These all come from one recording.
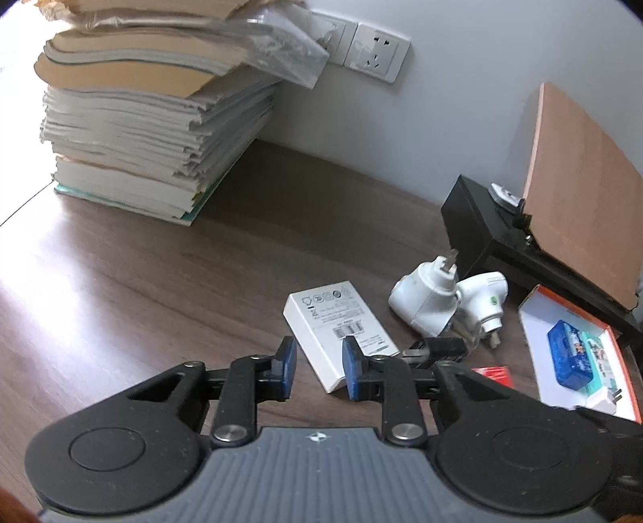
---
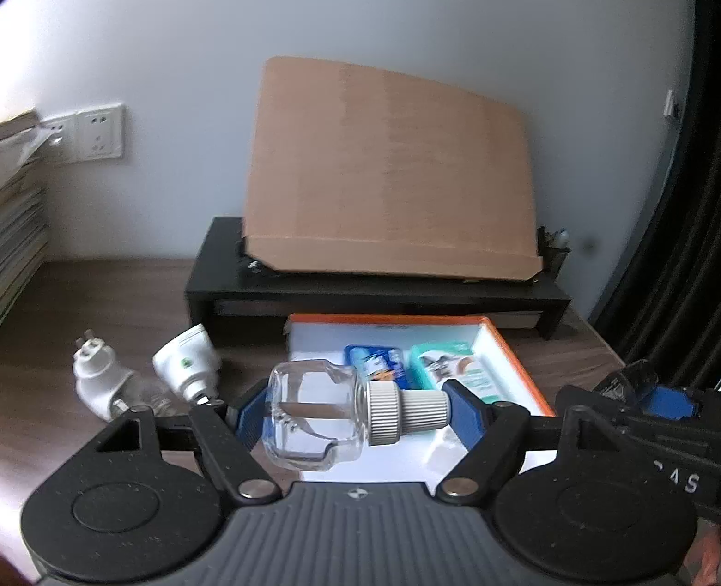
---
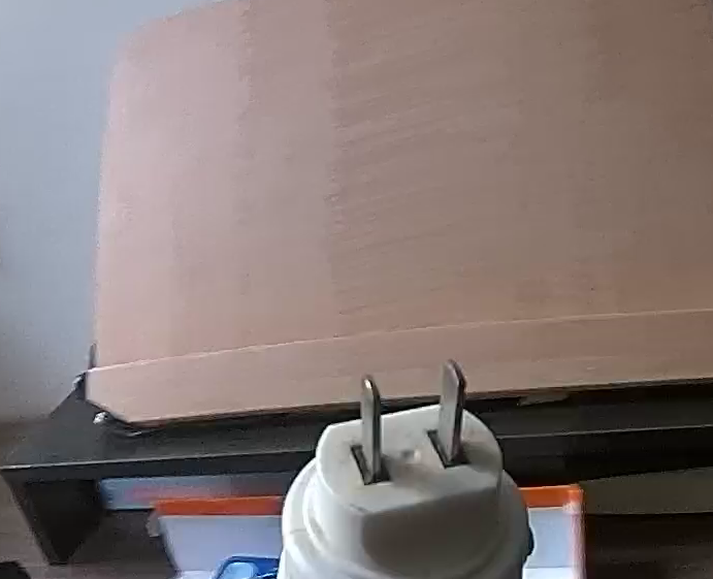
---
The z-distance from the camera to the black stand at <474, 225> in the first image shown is 352 mm.
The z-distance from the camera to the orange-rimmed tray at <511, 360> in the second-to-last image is 341 mm.
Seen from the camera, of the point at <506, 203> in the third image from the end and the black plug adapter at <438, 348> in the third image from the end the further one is the point at <506, 203> in the third image from the end.
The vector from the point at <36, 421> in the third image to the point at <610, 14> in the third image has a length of 582 mm.
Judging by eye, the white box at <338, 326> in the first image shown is 217 mm from the camera.
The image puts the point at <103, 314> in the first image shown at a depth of 186 mm.
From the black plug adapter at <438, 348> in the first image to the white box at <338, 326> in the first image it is 81 mm.
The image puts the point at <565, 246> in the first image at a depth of 315 mm.
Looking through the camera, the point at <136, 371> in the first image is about 169 mm away.
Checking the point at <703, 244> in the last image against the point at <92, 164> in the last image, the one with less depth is the point at <703, 244> in the last image.
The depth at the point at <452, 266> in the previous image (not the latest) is 391 mm.
